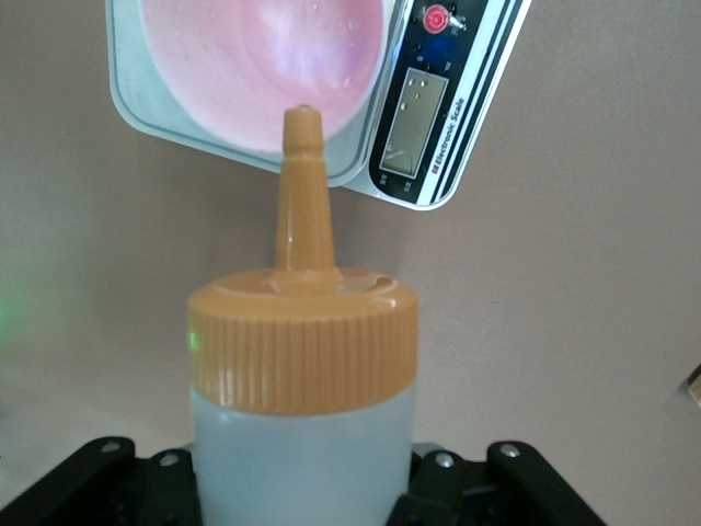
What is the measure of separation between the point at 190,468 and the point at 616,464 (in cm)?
36.6

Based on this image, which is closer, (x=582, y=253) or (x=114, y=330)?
(x=582, y=253)

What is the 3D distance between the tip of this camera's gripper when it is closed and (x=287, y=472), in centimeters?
8.5

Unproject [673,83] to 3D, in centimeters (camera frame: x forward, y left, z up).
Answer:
(21.1, -16.0, 9.1)

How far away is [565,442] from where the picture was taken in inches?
13.46

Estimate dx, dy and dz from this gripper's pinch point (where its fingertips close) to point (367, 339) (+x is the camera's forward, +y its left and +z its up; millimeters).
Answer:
(84, -19, 16)

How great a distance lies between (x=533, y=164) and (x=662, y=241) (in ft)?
0.30

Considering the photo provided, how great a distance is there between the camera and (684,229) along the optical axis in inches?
9.58

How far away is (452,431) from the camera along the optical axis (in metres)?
0.36

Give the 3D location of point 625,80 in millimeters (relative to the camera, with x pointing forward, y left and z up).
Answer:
(214, -139, 94)

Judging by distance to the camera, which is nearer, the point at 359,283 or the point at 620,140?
the point at 620,140

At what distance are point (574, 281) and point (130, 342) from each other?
372mm

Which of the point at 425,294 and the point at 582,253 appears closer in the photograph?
the point at 582,253

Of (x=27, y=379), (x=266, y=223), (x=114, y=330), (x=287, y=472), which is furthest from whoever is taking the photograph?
(x=27, y=379)

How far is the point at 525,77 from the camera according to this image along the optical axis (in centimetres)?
22.2

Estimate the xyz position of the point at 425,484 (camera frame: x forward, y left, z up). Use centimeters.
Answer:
(10.2, -1.8, -5.3)

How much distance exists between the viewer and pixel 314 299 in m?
0.09

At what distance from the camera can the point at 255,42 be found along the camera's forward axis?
206mm

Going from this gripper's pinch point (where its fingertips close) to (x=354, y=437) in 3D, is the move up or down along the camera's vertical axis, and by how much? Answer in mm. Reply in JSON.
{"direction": "up", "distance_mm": 23}

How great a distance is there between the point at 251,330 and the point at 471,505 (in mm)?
64

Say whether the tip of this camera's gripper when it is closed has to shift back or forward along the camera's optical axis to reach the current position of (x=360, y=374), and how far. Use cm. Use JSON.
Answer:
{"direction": "back", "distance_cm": 6.6}

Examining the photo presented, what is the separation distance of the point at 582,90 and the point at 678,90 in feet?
0.15

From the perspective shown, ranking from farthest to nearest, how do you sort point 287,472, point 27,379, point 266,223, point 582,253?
point 27,379, point 266,223, point 582,253, point 287,472

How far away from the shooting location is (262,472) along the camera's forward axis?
0.268 ft

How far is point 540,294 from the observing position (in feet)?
0.93

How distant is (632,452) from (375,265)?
25.7cm

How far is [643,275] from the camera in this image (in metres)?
0.26
